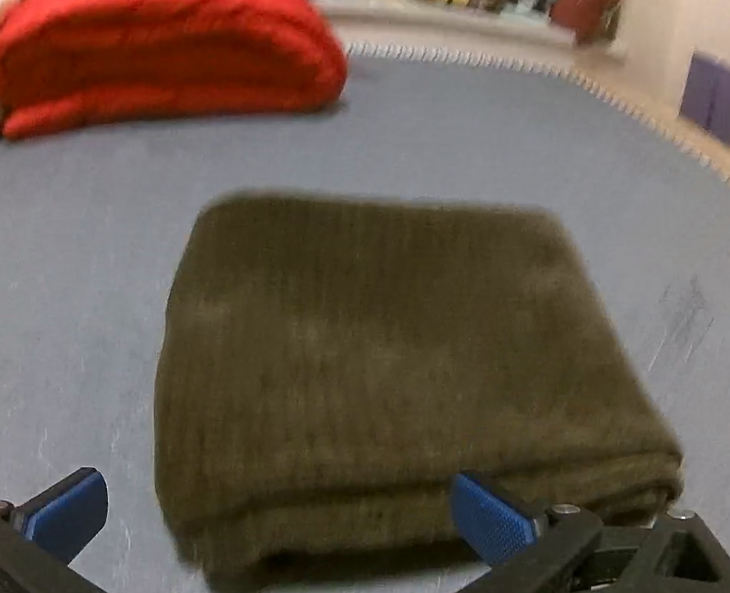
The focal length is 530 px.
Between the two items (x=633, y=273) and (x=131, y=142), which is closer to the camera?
(x=633, y=273)

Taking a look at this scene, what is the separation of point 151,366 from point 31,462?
11.4 centimetres

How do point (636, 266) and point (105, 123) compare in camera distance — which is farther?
point (105, 123)

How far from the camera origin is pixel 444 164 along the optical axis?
72.2cm

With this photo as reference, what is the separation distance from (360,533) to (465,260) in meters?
0.208

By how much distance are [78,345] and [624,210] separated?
2.274 feet

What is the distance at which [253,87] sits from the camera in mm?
790

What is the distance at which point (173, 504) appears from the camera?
0.740ft

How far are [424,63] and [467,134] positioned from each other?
53.2 centimetres

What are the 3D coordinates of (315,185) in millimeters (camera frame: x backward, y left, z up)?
(-629, 57, 134)

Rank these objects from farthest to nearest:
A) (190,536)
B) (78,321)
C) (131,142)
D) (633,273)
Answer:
(131,142) > (633,273) > (78,321) > (190,536)

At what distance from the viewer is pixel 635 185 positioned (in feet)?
2.564

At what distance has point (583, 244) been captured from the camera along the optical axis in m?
0.587

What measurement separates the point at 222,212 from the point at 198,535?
8.18 inches

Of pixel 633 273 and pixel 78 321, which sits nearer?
pixel 78 321

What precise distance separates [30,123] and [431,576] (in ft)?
2.775

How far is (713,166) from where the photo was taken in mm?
969

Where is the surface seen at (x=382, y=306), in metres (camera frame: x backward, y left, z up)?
(-0.346, -0.012, -0.006)

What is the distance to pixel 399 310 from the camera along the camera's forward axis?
347mm

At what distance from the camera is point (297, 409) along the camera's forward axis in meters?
0.271

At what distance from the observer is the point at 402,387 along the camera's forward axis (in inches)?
11.86

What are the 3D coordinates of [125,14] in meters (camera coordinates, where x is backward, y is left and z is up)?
(-0.632, 0.323, 0.417)

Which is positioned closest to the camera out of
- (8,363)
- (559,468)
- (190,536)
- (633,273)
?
(190,536)
